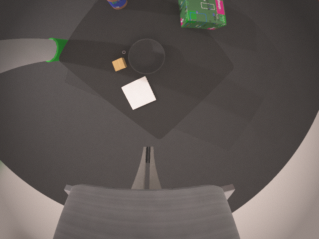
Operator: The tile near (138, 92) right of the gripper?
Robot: no
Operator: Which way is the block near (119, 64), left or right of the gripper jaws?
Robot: left
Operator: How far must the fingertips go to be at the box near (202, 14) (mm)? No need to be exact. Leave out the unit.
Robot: 339
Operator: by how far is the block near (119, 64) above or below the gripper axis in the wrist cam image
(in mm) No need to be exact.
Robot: 68 up
